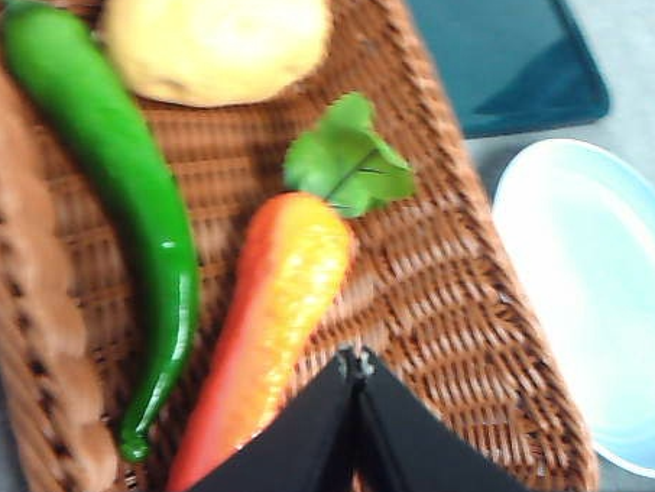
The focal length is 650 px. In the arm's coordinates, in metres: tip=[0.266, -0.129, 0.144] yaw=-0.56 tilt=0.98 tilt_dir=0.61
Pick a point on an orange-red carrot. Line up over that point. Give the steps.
Orange-red carrot: pixel (272, 307)
Spot straight below the gripper: (194, 458)
Error right in the picture ≈ 0.017 m
Error up in the picture ≈ 0.050 m
Picture right, in the arm's axes = (cos(yaw), sin(yaw)) = (cos(-0.56), sin(-0.56)) = (0.847, -0.531)
Picture up, in the arm's axes = (-sin(yaw), cos(yaw)) = (0.531, 0.847)
Move = error right · picture right + error up · picture up = 0.017 · (0.847, -0.531) + 0.050 · (0.531, 0.847) = (0.041, 0.033) m
Goal = tip + move = (0.266, -0.129) + (0.041, 0.033) = (0.307, -0.096) m
Length of the move = √(0.041² + 0.033²) = 0.053 m
Lined up before the move (within 0.02 m)? 0.053 ≥ 0.02, so no
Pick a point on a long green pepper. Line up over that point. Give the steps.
Long green pepper: pixel (114, 164)
Spot straight below the gripper: (194, 458)
Error right in the picture ≈ -0.043 m
Error up in the picture ≈ 0.090 m
Picture right, in the arm's axes = (cos(yaw), sin(yaw)) = (cos(-0.56), sin(-0.56)) = (0.847, -0.531)
Picture up, in the arm's axes = (-sin(yaw), cos(yaw)) = (0.531, 0.847)
Move = error right · picture right + error up · picture up = -0.043 · (0.847, -0.531) + 0.090 · (0.531, 0.847) = (0.011, 0.099) m
Goal = tip + move = (0.266, -0.129) + (0.011, 0.099) = (0.277, -0.030) m
Length of the move = √(0.011² + 0.099²) = 0.100 m
Lined up before the move (within 0.02 m)? 0.100 ≥ 0.02, so no
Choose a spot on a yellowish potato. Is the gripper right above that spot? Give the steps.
Yellowish potato: pixel (217, 18)
Spot straight below the gripper: (194, 458)
Error right in the picture ≈ -0.022 m, ignoring height (the point only appears right of the landing spot because of the viewpoint)
Error up in the picture ≈ 0.143 m
Picture right, in the arm's axes = (cos(yaw), sin(yaw)) = (cos(-0.56), sin(-0.56)) = (0.847, -0.531)
Picture up, in the arm's axes = (-sin(yaw), cos(yaw)) = (0.531, 0.847)
Move = error right · picture right + error up · picture up = -0.022 · (0.847, -0.531) + 0.143 · (0.531, 0.847) = (0.057, 0.133) m
Goal = tip + move = (0.266, -0.129) + (0.057, 0.133) = (0.323, 0.004) m
Length of the move = √(0.057² + 0.133²) = 0.145 m
Lined up (within 0.02 m)? 0.145 ≥ 0.02, so no
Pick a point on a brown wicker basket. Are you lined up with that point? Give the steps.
Brown wicker basket: pixel (467, 274)
Spot straight below the gripper: (194, 458)
Error right in the picture ≈ 0.105 m
Error up in the picture ≈ 0.081 m
Picture right, in the arm's axes = (cos(yaw), sin(yaw)) = (cos(-0.56), sin(-0.56)) = (0.847, -0.531)
Picture up, in the arm's axes = (-sin(yaw), cos(yaw)) = (0.531, 0.847)
Move = error right · picture right + error up · picture up = 0.105 · (0.847, -0.531) + 0.081 · (0.531, 0.847) = (0.132, 0.013) m
Goal = tip + move = (0.266, -0.129) + (0.132, 0.013) = (0.398, -0.116) m
Length of the move = √(0.132² + 0.013²) = 0.133 m
Lined up (within 0.02 m)? 0.133 ≥ 0.02, so no
